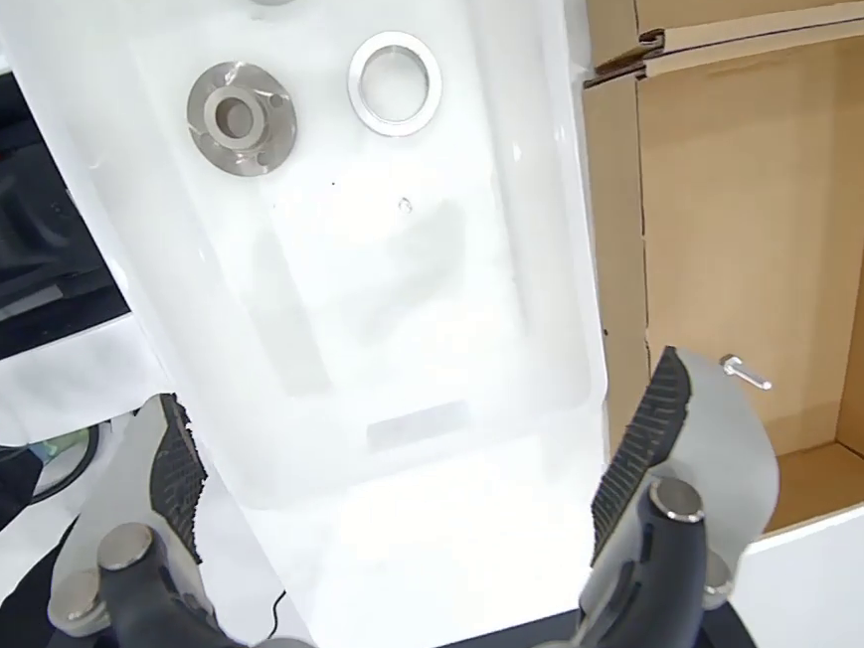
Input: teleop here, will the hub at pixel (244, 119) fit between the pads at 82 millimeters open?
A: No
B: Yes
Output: B
